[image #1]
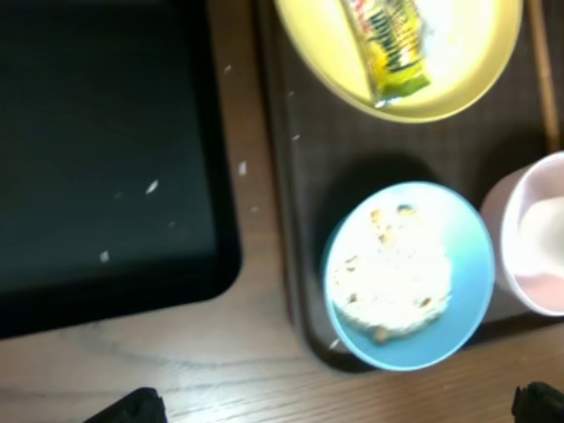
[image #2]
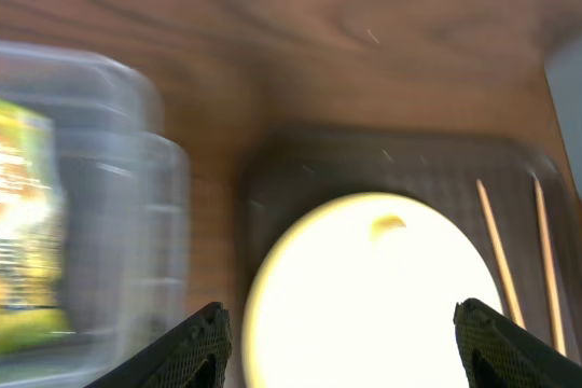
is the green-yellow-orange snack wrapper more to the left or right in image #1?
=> right
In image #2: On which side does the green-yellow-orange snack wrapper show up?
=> left
